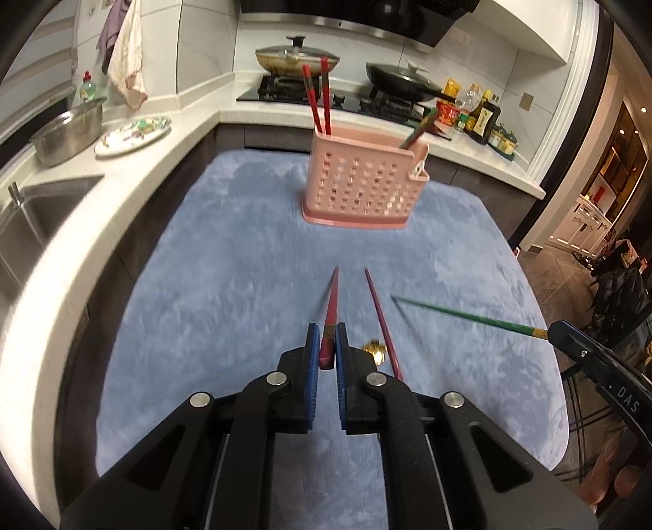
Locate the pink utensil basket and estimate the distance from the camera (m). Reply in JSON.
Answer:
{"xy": [362, 183], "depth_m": 0.343}

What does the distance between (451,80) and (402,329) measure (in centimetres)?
131.0

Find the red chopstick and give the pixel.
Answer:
[331, 309]

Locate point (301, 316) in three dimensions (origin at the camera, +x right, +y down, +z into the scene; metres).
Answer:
(-0.029, 0.061, 0.287)

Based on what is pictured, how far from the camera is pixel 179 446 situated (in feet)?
0.147

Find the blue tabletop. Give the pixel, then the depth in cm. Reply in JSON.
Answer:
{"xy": [244, 253], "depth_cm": 33.0}

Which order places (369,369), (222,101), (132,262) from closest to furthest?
1. (369,369)
2. (132,262)
3. (222,101)

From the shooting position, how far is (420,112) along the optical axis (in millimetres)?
873

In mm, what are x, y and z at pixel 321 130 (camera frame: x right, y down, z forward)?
(-7, -187, 315)

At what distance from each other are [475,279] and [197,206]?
19.35 inches

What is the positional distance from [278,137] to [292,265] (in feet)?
1.677

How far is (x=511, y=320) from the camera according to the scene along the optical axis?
337 mm

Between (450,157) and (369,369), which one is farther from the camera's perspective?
(450,157)

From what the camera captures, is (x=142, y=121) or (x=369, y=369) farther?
(x=142, y=121)

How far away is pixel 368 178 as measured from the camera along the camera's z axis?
0.336 meters

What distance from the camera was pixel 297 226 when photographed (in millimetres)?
382

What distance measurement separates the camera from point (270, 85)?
29.42 inches

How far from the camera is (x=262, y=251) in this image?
0.338 metres

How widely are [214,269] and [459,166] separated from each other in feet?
2.706

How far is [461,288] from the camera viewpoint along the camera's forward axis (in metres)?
0.362
